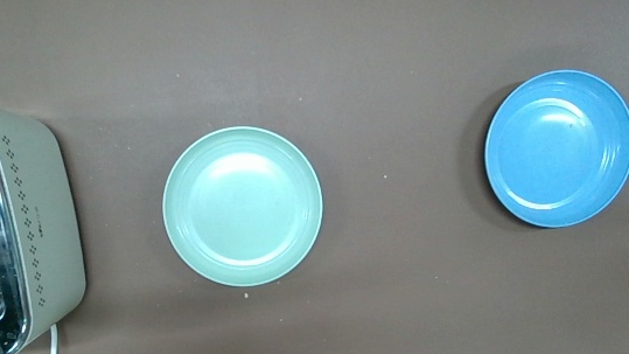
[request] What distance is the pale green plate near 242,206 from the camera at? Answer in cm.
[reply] Looking through the camera, the pale green plate near 242,206 is about 58.1 cm away.
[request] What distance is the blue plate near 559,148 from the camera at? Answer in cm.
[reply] Looking through the camera, the blue plate near 559,148 is about 58.6 cm away.
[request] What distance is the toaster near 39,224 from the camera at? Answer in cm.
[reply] Looking through the camera, the toaster near 39,224 is about 45.6 cm away.
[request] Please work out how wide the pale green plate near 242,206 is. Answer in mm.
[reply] From the image, the width of the pale green plate near 242,206 is estimated at 200 mm.
